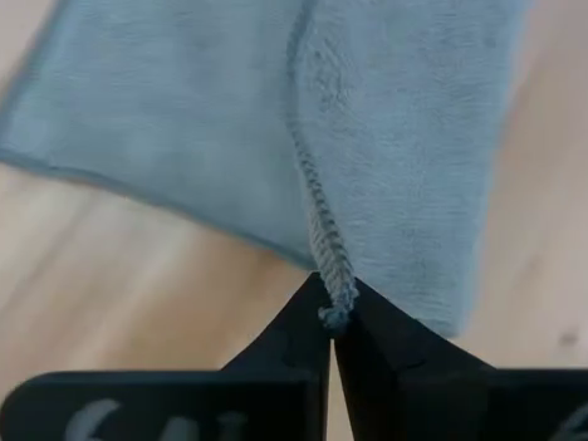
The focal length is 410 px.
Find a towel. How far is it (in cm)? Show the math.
Location: (284, 112)
Opposite edges: (15, 81), (490, 164)
Apparent span = √((490 - 15)² + (164 - 81)²) = 482 px
Physical span ≈ 19.6 cm
Depth = focal length × physical span / apparent span = 410 × 19.6 / 482 = 16.7 cm
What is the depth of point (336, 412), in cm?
15.9
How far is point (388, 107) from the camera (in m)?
0.173
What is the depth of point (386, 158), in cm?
17.0
